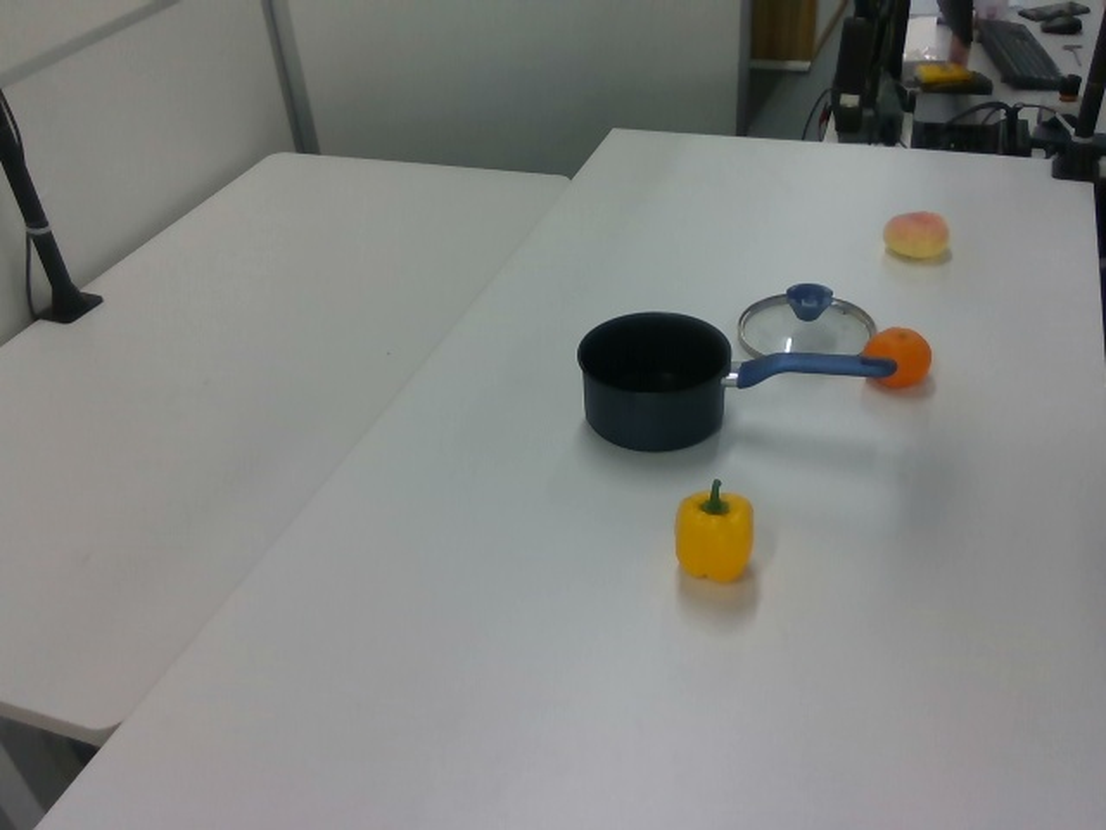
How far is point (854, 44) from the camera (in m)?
0.922
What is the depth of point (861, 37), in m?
0.917
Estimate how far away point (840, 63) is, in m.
0.932
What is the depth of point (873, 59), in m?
0.950
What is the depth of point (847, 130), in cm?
98.0
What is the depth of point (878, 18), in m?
0.941
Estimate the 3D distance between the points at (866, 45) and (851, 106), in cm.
6.0
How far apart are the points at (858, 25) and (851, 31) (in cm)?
0.8
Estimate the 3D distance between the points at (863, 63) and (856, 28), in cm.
3.0
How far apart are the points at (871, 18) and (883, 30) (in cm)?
2.5
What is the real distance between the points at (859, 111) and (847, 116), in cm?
1.2
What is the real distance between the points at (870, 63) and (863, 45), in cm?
3.5
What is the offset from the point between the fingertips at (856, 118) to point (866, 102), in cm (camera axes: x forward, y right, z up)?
3.1, 1.9, 2.4
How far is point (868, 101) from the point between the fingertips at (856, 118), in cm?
4.4
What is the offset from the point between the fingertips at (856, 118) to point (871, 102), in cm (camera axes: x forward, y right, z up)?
2.9, 2.4, 2.4
